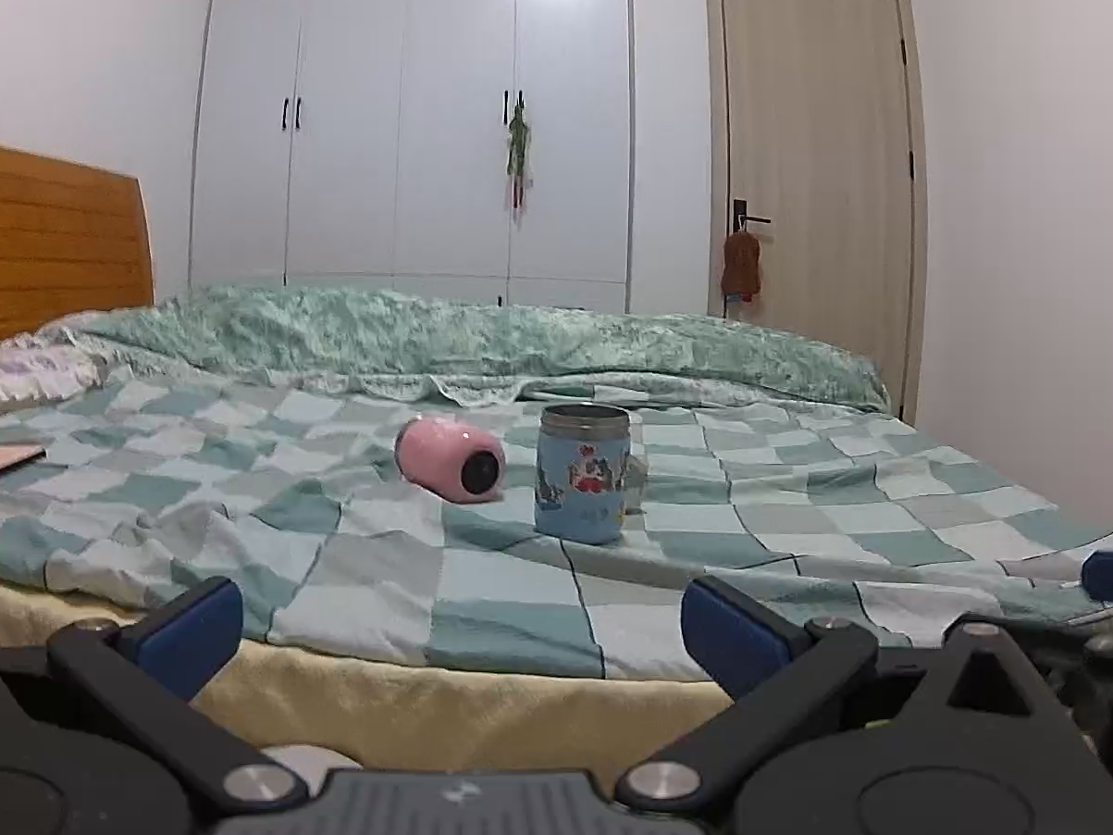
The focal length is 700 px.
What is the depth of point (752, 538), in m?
0.59
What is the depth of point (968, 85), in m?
1.78
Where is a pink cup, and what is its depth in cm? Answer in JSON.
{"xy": [454, 459], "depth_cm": 67.0}
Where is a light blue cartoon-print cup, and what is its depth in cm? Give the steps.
Position in the image: (583, 439)
Edge pixels: (537, 471), (626, 475)
Size in the image = sqrt((626 - 537)**2 + (475 - 471)**2) = 89 px
True size ~ 7.5 cm
Depth = focal length * true size / size in the image = 700 * 7.5 / 89 = 59.0 cm
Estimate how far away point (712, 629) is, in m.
0.12
